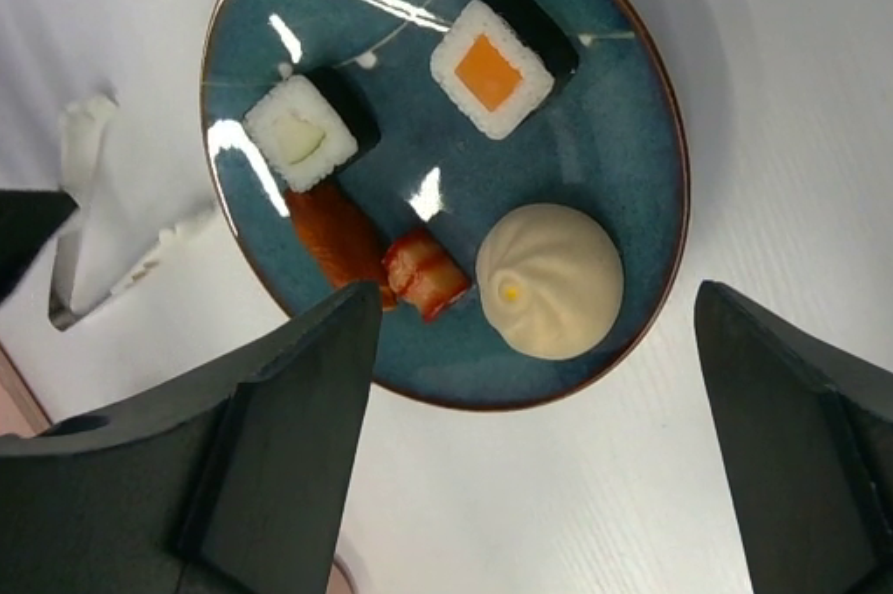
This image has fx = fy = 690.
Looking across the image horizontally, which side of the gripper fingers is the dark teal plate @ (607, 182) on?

right

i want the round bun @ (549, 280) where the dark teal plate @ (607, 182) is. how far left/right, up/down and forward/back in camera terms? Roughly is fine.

right by 2cm, up by 3cm and forward by 1cm

